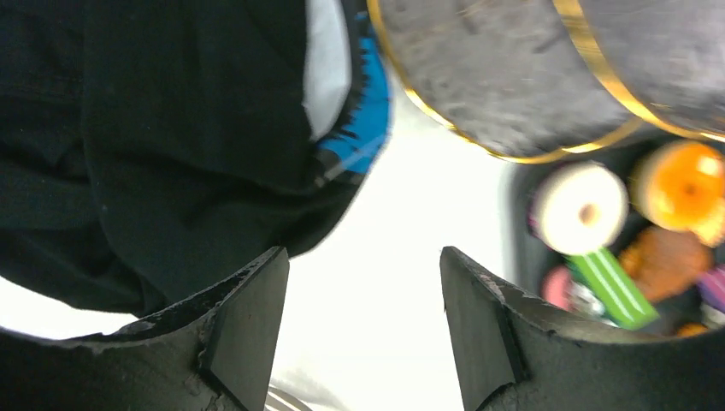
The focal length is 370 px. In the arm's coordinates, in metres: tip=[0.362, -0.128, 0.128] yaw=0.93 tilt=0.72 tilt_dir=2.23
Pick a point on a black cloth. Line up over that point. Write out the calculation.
Black cloth: pixel (159, 164)
Where the gripper would land: (334, 211)
Error right in the image ≈ -0.082 m
Error up in the image ≈ 0.035 m
Image right, in the arm's axes = (cos(yaw), sin(yaw)) = (cos(0.93), sin(0.93)) = (0.598, 0.802)
Image up, in the arm's axes = (-sin(yaw), cos(yaw)) = (-0.802, 0.598)
Move = error right × image right + error up × image up = -0.082 × (0.598, 0.802) + 0.035 × (-0.802, 0.598) = (-0.077, -0.045) m
New position = tip + move = (0.362, -0.128) + (-0.077, -0.045) = (0.285, -0.173) m
Length of the move = √((-0.077)² + (-0.045)²) = 0.089 m
Lined up before the move (within 0.02 m)? 0.089 ≥ 0.02, so no
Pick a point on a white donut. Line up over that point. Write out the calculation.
White donut: pixel (580, 207)
Where the gripper would land: (334, 211)
Error right in the image ≈ 0.179 m
Error up in the image ≈ -0.007 m
Image right, in the arm's axes = (cos(yaw), sin(yaw)) = (cos(0.93), sin(0.93)) = (0.598, 0.802)
Image up, in the arm's axes = (-sin(yaw), cos(yaw)) = (-0.802, 0.598)
Move = error right × image right + error up × image up = 0.179 × (0.598, 0.802) + (-0.007) × (-0.802, 0.598) = (0.113, 0.139) m
New position = tip + move = (0.362, -0.128) + (0.113, 0.139) = (0.475, 0.011) m
Length of the move = √(0.113² + 0.139²) = 0.179 m
Lined up before the move (within 0.02 m)? 0.179 ≥ 0.02, so no
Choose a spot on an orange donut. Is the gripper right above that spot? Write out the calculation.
Orange donut: pixel (678, 188)
Where the gripper would land: (334, 211)
Error right in the image ≈ 0.266 m
Error up in the image ≈ 0.003 m
Image right, in the arm's axes = (cos(yaw), sin(yaw)) = (cos(0.93), sin(0.93)) = (0.598, 0.802)
Image up, in the arm's axes = (-sin(yaw), cos(yaw)) = (-0.802, 0.598)
Move = error right × image right + error up × image up = 0.266 × (0.598, 0.802) + 0.003 × (-0.802, 0.598) = (0.157, 0.215) m
New position = tip + move = (0.362, -0.128) + (0.157, 0.215) = (0.519, 0.087) m
Length of the move = √(0.157² + 0.215²) = 0.266 m
Lined up (within 0.02 m)? 0.266 ≥ 0.02, so no
